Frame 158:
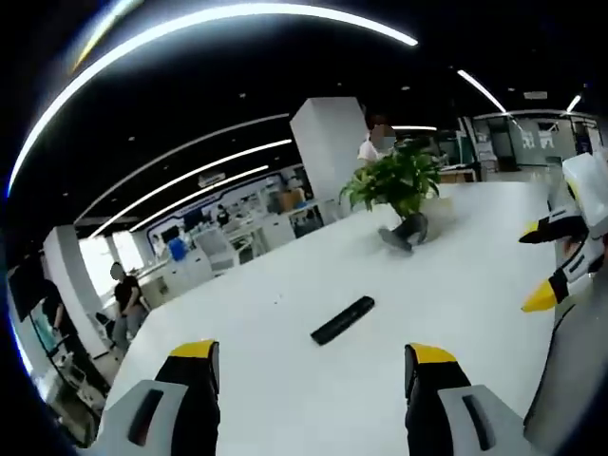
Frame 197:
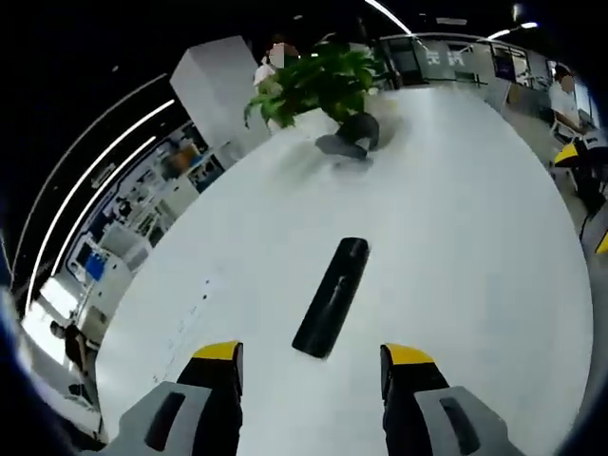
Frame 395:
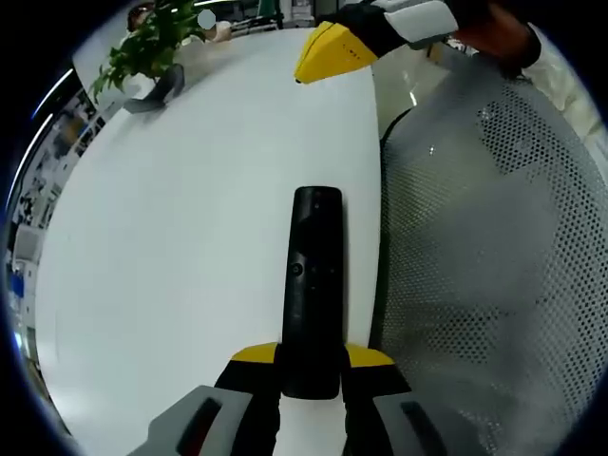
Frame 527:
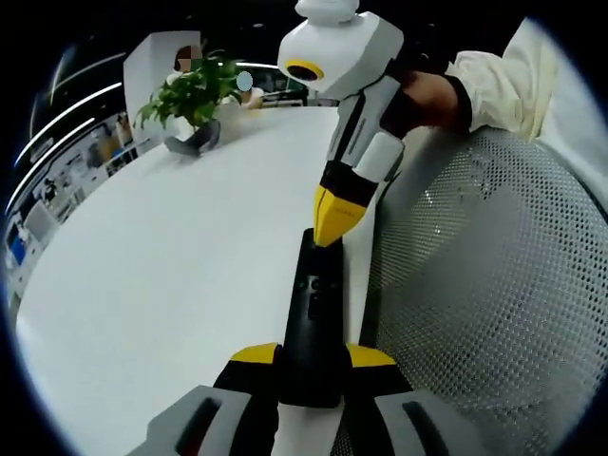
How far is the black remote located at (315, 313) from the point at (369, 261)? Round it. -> 8 centimeters
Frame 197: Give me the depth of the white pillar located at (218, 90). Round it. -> 184 centimeters
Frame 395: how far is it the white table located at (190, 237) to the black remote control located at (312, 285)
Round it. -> 12 centimeters
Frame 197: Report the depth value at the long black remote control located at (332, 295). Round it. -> 21 centimeters
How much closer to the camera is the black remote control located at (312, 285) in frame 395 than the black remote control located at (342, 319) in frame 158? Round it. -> 26 centimeters
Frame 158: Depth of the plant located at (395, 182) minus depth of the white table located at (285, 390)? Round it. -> 32 centimeters
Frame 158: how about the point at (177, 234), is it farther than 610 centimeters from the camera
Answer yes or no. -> no
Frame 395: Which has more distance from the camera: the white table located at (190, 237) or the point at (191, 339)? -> the white table located at (190, 237)
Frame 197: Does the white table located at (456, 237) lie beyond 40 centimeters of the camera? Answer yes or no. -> no
